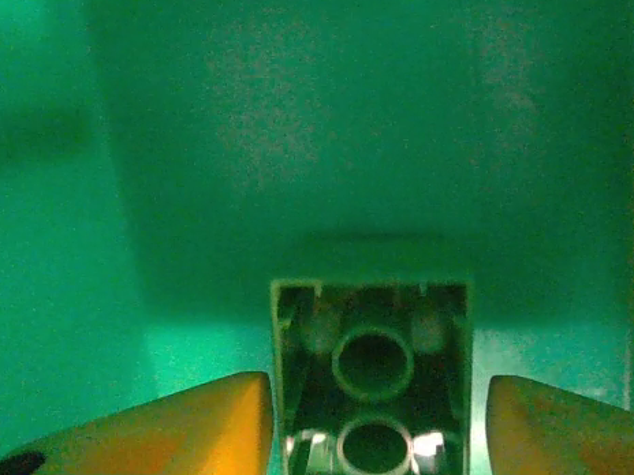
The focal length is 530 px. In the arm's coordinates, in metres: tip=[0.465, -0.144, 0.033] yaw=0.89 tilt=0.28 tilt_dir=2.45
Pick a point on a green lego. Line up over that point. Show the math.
Green lego: pixel (370, 352)
Spot straight below the gripper: (377, 403)
Error right in the image ~ -0.001 m
Error up in the image ~ 0.012 m
Image right, in the arm's axes = (cos(yaw), sin(yaw)) = (cos(0.89), sin(0.89)) = (0.629, 0.777)
Image up, in the arm's axes = (-sin(yaw), cos(yaw)) = (-0.777, 0.629)
Move = error right * image right + error up * image up = -0.001 * (0.629, 0.777) + 0.012 * (-0.777, 0.629) = (-0.010, 0.007) m
Goal = tip + move = (0.465, -0.144) + (-0.010, 0.007) = (0.455, -0.137) m
Distance to move = sqrt((-0.010)**2 + 0.007**2) = 0.012 m
Lined up before the move (within 0.02 m)? 0.012 < 0.02, so yes
